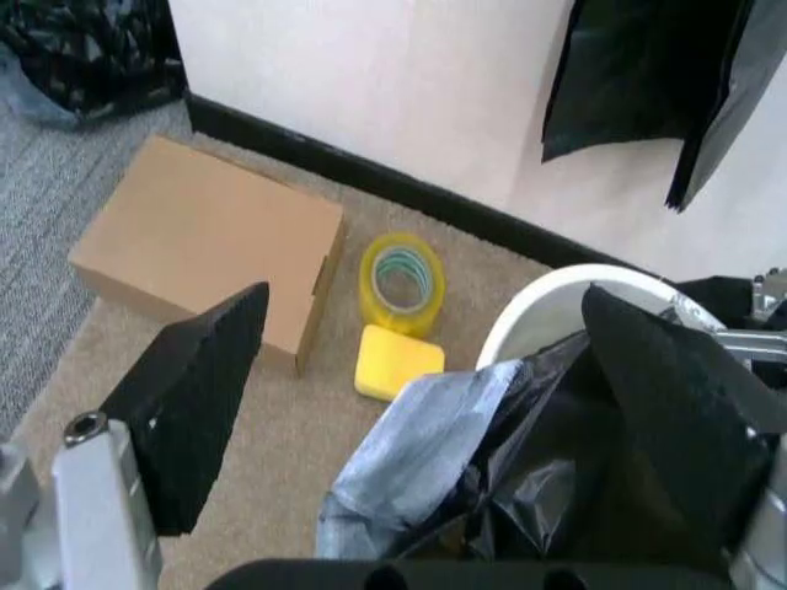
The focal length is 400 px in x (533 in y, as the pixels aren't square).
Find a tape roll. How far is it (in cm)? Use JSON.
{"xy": [402, 252], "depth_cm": 57.8}
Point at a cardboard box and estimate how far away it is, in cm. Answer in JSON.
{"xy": [192, 228], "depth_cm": 51.6}
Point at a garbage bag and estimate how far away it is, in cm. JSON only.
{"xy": [652, 68], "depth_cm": 37.7}
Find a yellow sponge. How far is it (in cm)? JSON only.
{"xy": [391, 359], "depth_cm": 52.4}
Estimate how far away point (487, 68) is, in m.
0.49
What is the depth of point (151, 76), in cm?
66.2
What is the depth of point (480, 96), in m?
0.51
